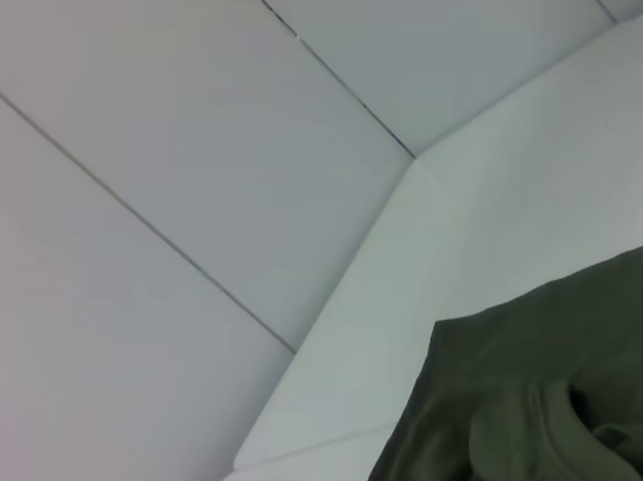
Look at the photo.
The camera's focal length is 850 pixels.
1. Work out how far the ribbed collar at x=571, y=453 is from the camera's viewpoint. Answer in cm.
50.8 cm.
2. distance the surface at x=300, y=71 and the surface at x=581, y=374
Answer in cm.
88.4 cm.
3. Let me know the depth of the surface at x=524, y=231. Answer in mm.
830 mm.
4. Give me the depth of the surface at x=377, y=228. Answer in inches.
51.2 in.
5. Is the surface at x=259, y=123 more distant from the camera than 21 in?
Yes.
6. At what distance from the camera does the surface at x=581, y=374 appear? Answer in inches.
22.2 in.
